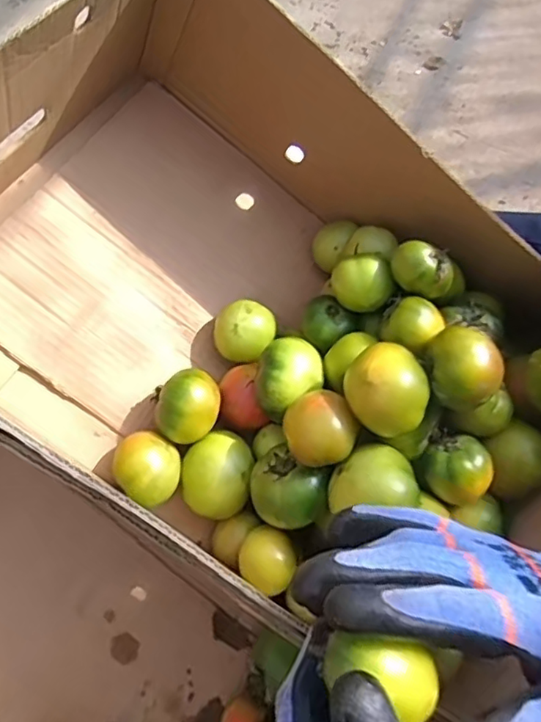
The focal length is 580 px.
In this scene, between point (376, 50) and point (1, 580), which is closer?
point (1, 580)

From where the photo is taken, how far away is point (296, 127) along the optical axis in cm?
51.8

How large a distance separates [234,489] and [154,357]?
13.7 cm

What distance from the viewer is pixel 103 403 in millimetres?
532

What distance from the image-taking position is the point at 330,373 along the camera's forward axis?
0.504 metres

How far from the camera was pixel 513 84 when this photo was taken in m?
0.889

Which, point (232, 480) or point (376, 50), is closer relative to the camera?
point (232, 480)

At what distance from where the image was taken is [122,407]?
537 millimetres

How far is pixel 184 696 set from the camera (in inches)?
21.35

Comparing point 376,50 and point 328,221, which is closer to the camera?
point 328,221

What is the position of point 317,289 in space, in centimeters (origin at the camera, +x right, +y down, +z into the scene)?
(5.1, -8.2, 62.7)

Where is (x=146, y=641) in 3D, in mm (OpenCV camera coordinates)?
(-99, 216, 540)

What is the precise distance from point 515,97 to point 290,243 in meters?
0.556

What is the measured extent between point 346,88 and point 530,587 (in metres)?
0.352

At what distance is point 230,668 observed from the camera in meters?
0.548

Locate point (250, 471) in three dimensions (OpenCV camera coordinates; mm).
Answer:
(-15, 82, 510)

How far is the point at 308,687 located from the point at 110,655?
1.019 feet

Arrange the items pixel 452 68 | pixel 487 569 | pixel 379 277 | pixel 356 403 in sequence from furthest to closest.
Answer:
pixel 452 68
pixel 379 277
pixel 356 403
pixel 487 569

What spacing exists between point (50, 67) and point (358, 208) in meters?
0.312

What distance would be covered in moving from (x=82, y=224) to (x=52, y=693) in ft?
1.232

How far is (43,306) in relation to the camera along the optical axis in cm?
51.9

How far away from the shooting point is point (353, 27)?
3.281ft

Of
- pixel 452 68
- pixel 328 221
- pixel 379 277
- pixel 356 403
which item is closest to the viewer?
pixel 356 403
